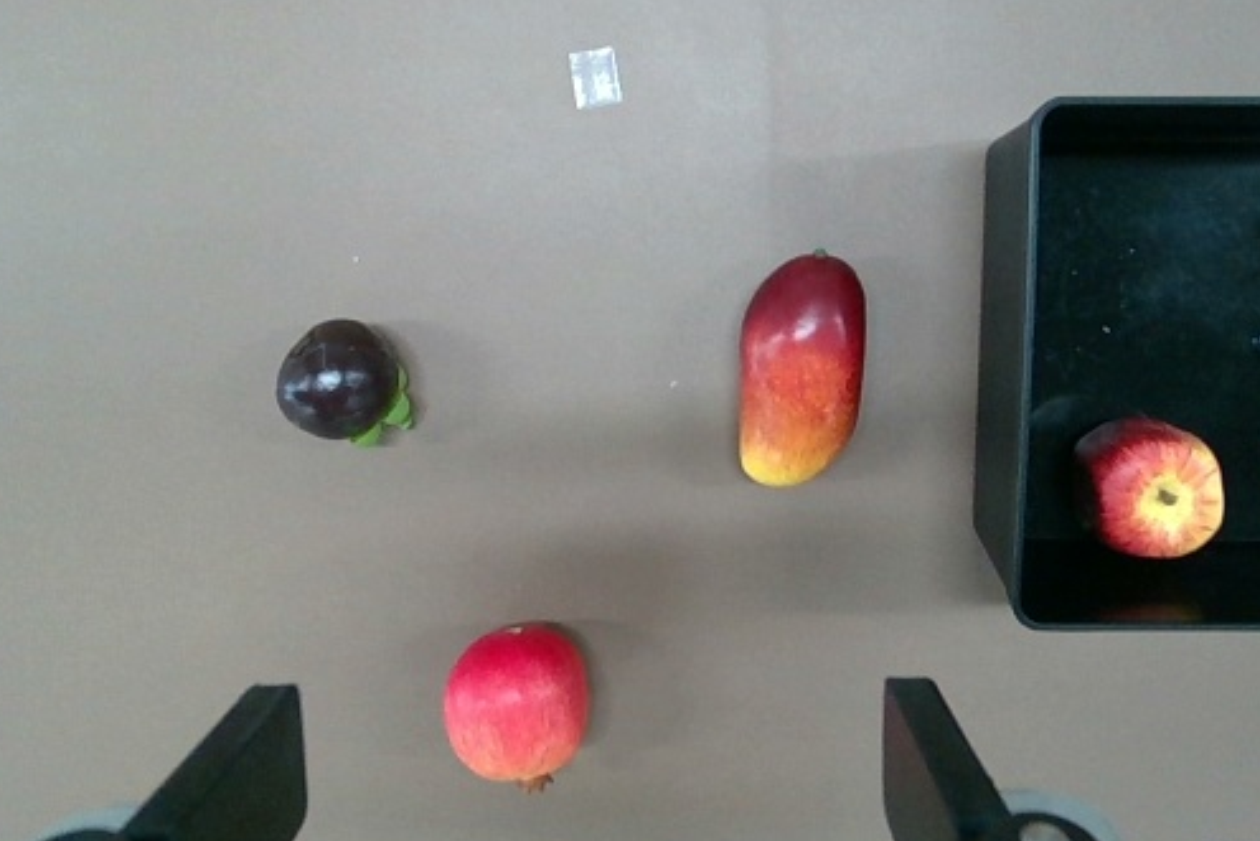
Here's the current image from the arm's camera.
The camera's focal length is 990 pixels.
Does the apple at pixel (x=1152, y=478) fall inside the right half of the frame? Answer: yes
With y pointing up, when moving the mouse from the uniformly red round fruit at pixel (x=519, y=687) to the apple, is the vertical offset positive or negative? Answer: positive
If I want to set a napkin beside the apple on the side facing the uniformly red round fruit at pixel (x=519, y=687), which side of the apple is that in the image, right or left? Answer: left
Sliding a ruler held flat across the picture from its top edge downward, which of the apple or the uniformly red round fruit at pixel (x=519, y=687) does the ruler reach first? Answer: the apple
